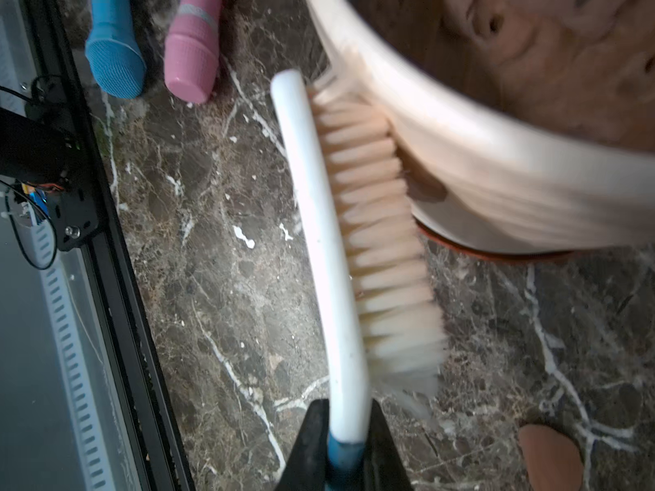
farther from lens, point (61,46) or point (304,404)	point (61,46)
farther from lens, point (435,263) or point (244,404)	point (244,404)
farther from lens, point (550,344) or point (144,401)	point (144,401)
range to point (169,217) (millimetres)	302
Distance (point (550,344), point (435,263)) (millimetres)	95
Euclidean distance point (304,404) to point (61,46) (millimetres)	510
